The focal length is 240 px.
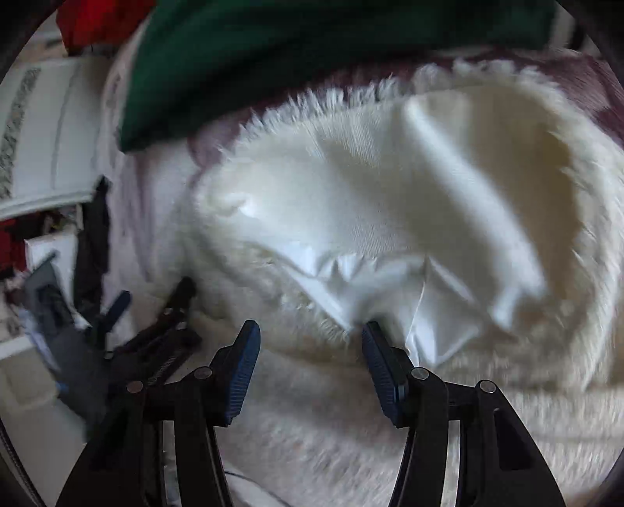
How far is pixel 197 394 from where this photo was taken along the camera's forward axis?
67mm

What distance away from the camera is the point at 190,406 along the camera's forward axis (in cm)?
6.1

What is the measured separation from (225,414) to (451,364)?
10.2 centimetres

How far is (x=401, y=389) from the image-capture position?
7.3 cm

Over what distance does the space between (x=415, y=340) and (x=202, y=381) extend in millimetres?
93

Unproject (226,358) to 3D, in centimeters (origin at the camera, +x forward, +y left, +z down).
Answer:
(8.9, 3.5, 3.8)

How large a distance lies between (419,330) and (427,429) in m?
0.056

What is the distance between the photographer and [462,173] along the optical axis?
0.271 feet

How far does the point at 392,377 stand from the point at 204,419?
6.6 centimetres

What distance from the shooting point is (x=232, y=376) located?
0.080 meters

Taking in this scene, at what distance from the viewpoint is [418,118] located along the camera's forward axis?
0.085 metres

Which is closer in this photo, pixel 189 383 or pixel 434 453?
pixel 434 453

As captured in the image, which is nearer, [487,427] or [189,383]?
[487,427]

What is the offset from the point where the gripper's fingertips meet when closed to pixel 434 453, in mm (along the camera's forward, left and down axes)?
(-86, -31, 13)

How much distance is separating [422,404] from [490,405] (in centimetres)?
2.7

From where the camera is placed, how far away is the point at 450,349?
100mm

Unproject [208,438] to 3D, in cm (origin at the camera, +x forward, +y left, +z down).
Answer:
(5.1, 2.9, 4.9)

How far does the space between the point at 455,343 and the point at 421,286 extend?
3.5 cm

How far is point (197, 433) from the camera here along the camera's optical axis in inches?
2.02

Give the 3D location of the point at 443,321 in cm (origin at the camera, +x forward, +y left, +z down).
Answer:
(10.0, -6.2, 2.6)

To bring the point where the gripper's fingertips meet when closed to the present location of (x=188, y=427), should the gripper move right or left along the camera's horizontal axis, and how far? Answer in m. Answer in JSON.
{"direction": "left", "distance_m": 0.037}

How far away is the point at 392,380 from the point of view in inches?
3.03

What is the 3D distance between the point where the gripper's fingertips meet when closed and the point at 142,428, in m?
0.098
